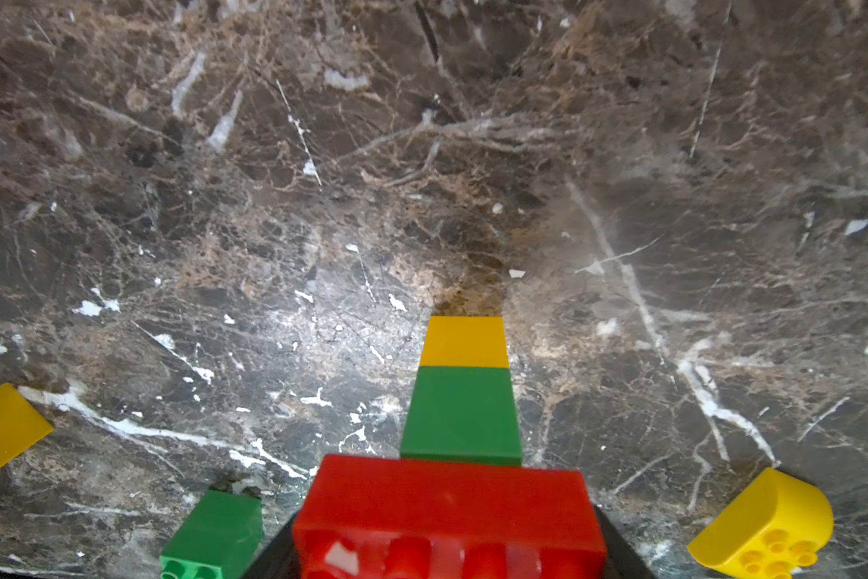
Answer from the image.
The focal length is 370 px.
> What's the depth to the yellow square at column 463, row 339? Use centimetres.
14.3 cm
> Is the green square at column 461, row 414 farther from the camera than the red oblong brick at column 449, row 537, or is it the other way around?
the green square
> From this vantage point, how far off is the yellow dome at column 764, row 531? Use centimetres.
17.7 cm
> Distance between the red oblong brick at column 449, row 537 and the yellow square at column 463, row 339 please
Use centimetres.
7.7 cm
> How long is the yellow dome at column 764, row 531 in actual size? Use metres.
0.059 m
